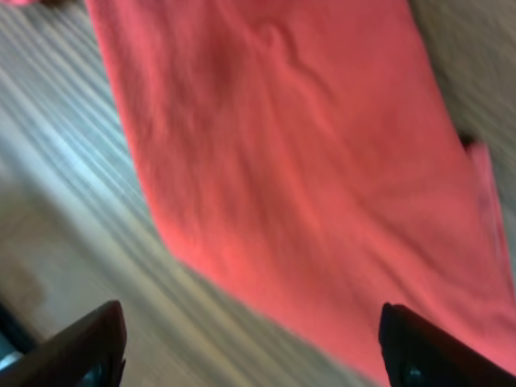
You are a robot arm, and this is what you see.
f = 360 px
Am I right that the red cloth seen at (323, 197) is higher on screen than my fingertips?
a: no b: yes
b
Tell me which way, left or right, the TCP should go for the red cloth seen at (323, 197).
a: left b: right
b
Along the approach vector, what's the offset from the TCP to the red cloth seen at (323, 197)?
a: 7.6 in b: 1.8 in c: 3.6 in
c
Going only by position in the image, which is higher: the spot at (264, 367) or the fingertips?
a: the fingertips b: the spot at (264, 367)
a
